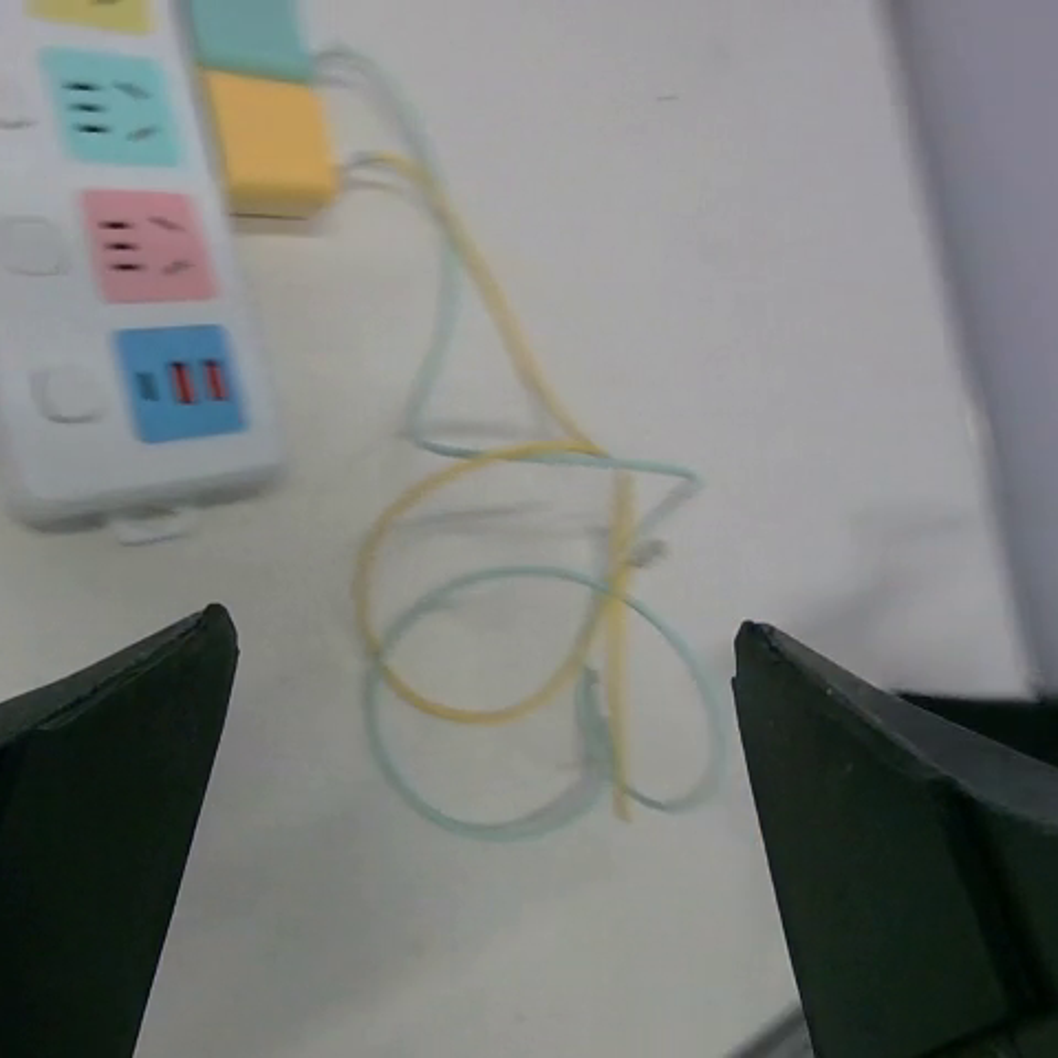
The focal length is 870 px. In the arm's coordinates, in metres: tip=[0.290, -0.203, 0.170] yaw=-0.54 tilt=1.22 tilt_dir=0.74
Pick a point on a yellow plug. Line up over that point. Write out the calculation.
Yellow plug: pixel (272, 131)
Going straight down, the gripper lands at: (185, 682)
Error right in the image: about -0.001 m
Error up in the image: about 0.182 m
Image right, in the arm's axes = (cos(yaw), sin(yaw)) = (cos(-0.54), sin(-0.54)) = (0.858, -0.514)
Image up, in the arm's axes = (-sin(yaw), cos(yaw)) = (0.514, 0.858)
Move = error right * image right + error up * image up = -0.001 * (0.858, -0.514) + 0.182 * (0.514, 0.858) = (0.093, 0.157) m
Goal = tip + move = (0.290, -0.203) + (0.093, 0.157) = (0.383, -0.046) m
Distance to move = sqrt(0.093^2 + 0.157^2) = 0.182 m
Lined up before moving (within 0.02 m)? 0.182 >= 0.02, so no
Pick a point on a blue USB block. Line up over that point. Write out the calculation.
Blue USB block: pixel (175, 369)
Going straight down, the gripper lands at: (185, 682)
Error right in the image: about -0.023 m
Error up in the image: about 0.090 m
Image right, in the arm's axes = (cos(yaw), sin(yaw)) = (cos(-0.54), sin(-0.54)) = (0.858, -0.514)
Image up, in the arm's axes = (-sin(yaw), cos(yaw)) = (0.514, 0.858)
Move = error right * image right + error up * image up = -0.023 * (0.858, -0.514) + 0.090 * (0.514, 0.858) = (0.027, 0.089) m
Goal = tip + move = (0.290, -0.203) + (0.027, 0.089) = (0.317, -0.114) m
Distance to move = sqrt(0.027^2 + 0.089^2) = 0.093 m
Lined up before moving (within 0.02 m)? 0.093 >= 0.02, so no
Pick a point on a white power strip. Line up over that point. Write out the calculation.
White power strip: pixel (62, 131)
Going straight down, the gripper lands at: (185, 682)
Error right in the image: about -0.061 m
Error up in the image: about 0.155 m
Image right, in the arm's axes = (cos(yaw), sin(yaw)) = (cos(-0.54), sin(-0.54)) = (0.858, -0.514)
Image up, in the arm's axes = (-sin(yaw), cos(yaw)) = (0.514, 0.858)
Move = error right * image right + error up * image up = -0.061 * (0.858, -0.514) + 0.155 * (0.514, 0.858) = (0.027, 0.164) m
Goal = tip + move = (0.290, -0.203) + (0.027, 0.164) = (0.317, -0.039) m
Distance to move = sqrt(0.027^2 + 0.164^2) = 0.166 m
Lined up before moving (within 0.02 m)? 0.166 >= 0.02, so no
